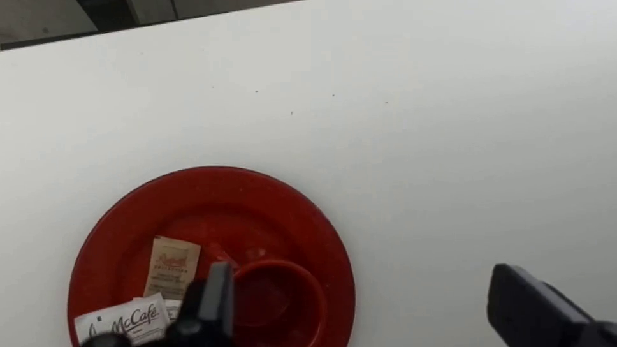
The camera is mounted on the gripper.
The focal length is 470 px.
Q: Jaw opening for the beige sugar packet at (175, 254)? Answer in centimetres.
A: 4 centimetres
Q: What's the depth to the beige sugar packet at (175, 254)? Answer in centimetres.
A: 43 centimetres
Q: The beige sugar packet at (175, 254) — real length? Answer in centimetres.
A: 6 centimetres
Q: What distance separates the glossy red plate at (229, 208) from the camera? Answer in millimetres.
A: 422 millimetres
